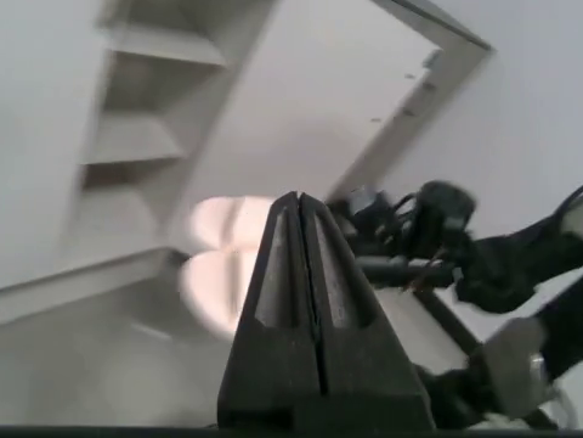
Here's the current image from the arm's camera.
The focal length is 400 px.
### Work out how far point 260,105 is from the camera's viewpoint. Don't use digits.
Fifty-four centimetres

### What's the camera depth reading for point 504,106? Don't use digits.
One hundred thirty-one centimetres

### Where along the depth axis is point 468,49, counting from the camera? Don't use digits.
One hundred nineteen centimetres

